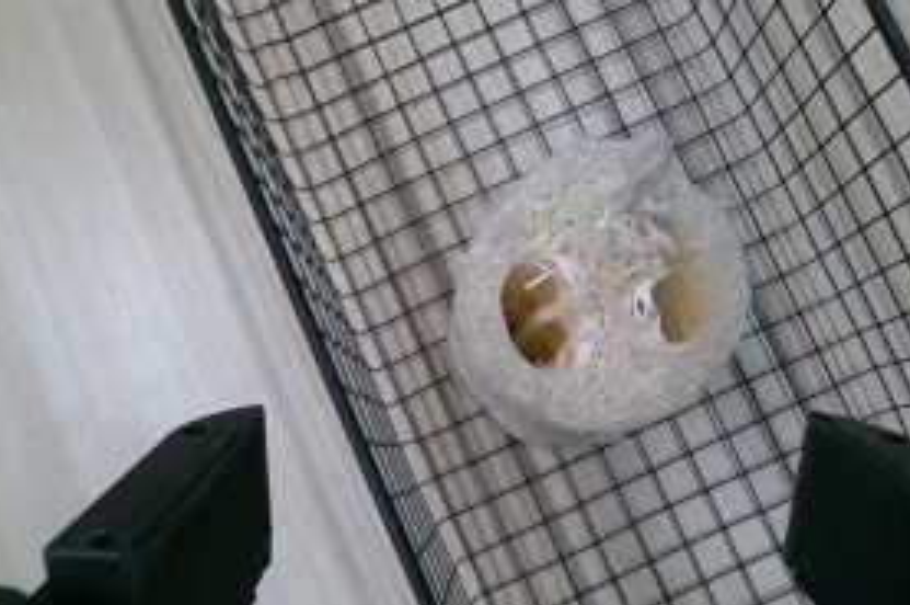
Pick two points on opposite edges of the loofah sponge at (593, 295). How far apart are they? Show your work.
True size ~ 6.0 cm
Edge pixels: (514, 189), (679, 410)
Size in the image = sqrt((679 - 514)**2 + (410 - 189)**2) = 276 px
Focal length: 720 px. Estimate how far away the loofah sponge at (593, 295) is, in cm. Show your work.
Distance from the camera = focal length * true size / size in the image = 720 * 6.0 / 276 = 15.7 cm
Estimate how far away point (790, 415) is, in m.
0.23
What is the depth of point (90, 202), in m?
0.24
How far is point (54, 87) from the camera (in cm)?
24.6
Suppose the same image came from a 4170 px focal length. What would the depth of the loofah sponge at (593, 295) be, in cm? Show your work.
Distance from the camera = focal length * true size / size in the image = 4170 * 6.0 / 276 = 90.7 cm
